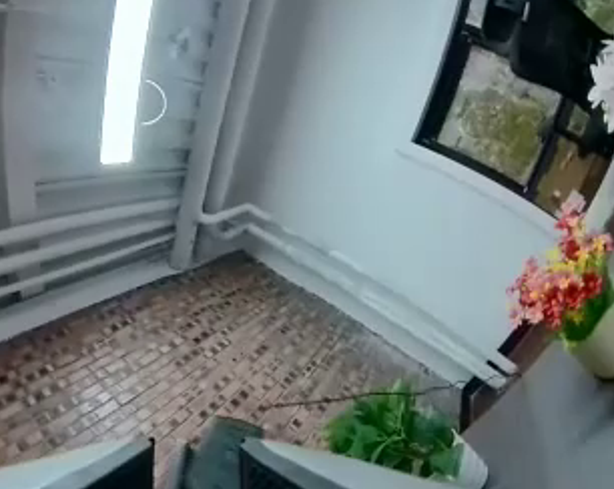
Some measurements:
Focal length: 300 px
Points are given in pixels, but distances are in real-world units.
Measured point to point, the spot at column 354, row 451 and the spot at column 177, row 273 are 2.06 m apart.
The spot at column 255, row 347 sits 1.81 m from the camera.
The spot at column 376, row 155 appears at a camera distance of 2.28 m.
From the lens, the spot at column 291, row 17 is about 2.25 m away.
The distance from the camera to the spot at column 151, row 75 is 1.84 m.
